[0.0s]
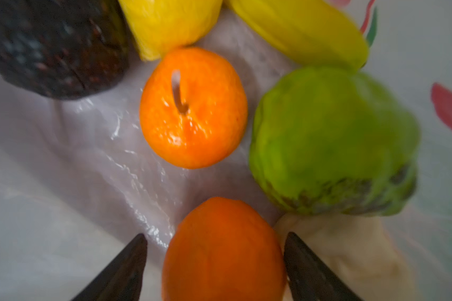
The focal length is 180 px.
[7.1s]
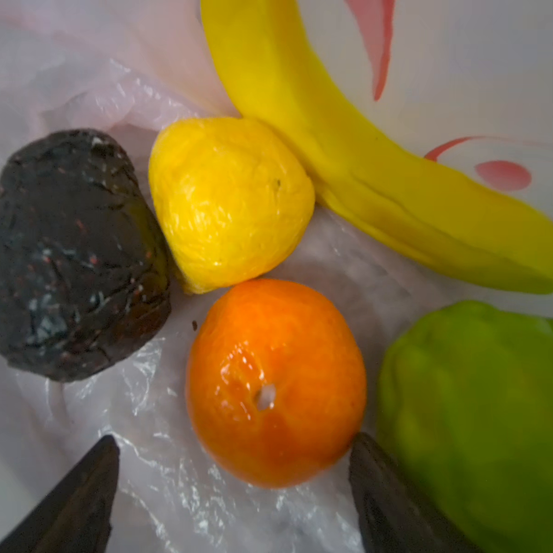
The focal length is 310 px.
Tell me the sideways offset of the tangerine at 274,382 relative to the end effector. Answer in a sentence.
Compared with the fingertips, the tangerine at 274,382 sits off to the side by 1.2 centimetres right.
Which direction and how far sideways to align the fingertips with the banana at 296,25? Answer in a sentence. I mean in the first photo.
With respect to the gripper tips, the lateral displacement of the banana at 296,25 is 4.6 centimetres right.
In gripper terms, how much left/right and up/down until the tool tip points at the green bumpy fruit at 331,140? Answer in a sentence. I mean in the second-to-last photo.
The lateral and vertical move bringing the gripper in line with the green bumpy fruit at 331,140 is 4.6 centimetres right and 5.7 centimetres up.
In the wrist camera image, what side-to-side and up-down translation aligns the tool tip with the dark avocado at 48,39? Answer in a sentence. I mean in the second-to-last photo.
In the wrist camera view, aligning the jaws with the dark avocado at 48,39 takes a move of 6.0 centimetres left and 8.9 centimetres up.
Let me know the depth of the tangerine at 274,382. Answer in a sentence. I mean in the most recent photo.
The z-distance from the camera to the tangerine at 274,382 is 8.8 centimetres.
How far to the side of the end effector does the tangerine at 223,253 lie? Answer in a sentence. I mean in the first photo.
The arm's lateral step to align the jaws with the tangerine at 223,253 is 0.4 centimetres right.
